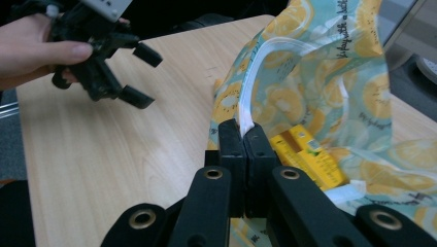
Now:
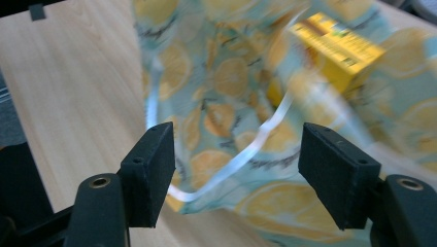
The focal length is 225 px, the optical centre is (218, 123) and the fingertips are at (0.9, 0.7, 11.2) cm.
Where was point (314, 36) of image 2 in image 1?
[290, 153]
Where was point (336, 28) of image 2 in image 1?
[310, 145]
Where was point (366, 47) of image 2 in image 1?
[332, 170]
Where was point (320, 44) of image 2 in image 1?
[292, 163]
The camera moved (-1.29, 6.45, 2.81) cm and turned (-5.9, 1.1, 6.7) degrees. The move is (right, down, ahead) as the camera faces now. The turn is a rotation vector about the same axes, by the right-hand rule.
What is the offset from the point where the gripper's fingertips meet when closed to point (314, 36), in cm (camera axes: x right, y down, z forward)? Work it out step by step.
Same point in image 1: (290, 153)
Lens distortion: small
Corrected for the turn = (290, 153) rotated by (5.9, -1.1, -6.7) degrees = (286, 121)
Parallax in y = 121 − 36 = 85 px
Pixels from centre = 121 − 123 = -2 px
Depth = (focal length × move down − pixels from centre × move ahead) ÷ parallax = (225 × 6.45 − (-2) × 2.81) ÷ 85 = (1451.25 − (-5.62)) ÷ 85 = 1456.87 ÷ 85 = 17.1 cm
Right of the camera ≈ 7.5 cm
Down from the camera ≈ -6.7 cm
From the fingertips = (right, down, depth) − fingertips = (7.5, -6.7, 17.1) − (0.9, 0.7, 11.2) = (6.6, -7.4, 5.9) cm
Would closing now pinch that exact spot? no
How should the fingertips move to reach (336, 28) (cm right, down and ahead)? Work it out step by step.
Same point in image 1: (310, 145)
Lens distortion: small
Corrected for the turn = (310, 145) rotated by (5.9, -1.1, -6.7) degrees = (305, 111)
Parallax in y = 111 − 28 = 83 px
Pixels from centre = 111 − 123 = -12 px
Depth = (focal length × move down − pixels from centre × move ahead) ÷ parallax = (225 × 6.45 − (-12) × 2.81) ÷ 83 = (1451.25 − (-33.72)) ÷ 83 = 1484.97 ÷ 83 = 17.9 cm
Right of the camera ≈ 9.6 cm
Down from the camera ≈ -7.6 cm
From the fingertips = (right, down, depth) − fingertips = (9.6, -7.6, 17.9) − (0.9, 0.7, 11.2) = (8.7, -8.3, 6.7) cm
Would closing now pinch that exact spot? no
